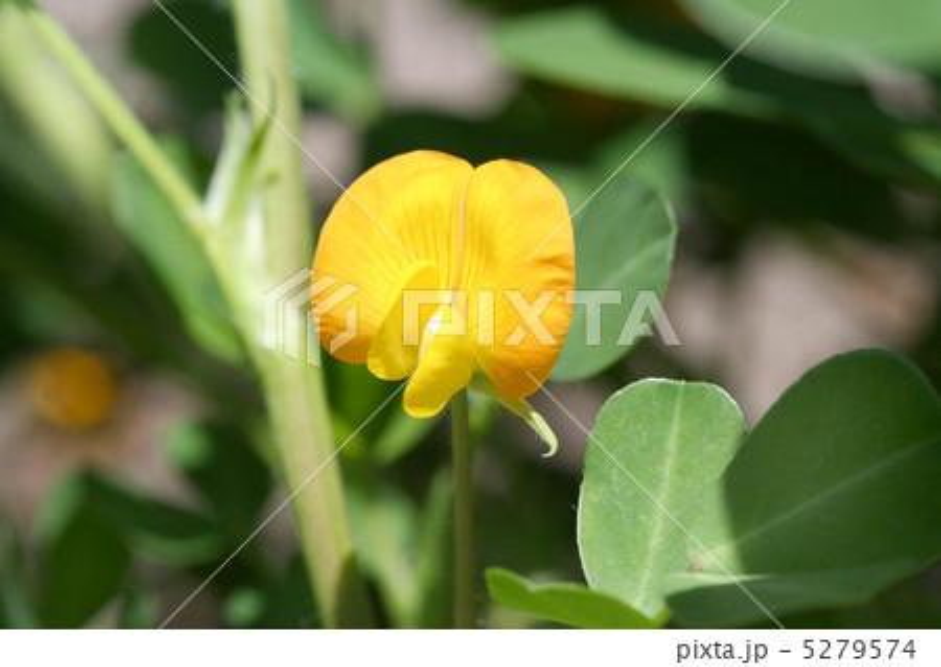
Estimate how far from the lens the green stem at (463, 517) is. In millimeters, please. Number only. 104
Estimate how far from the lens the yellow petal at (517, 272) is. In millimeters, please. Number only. 96
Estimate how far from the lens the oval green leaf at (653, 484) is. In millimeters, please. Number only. 102
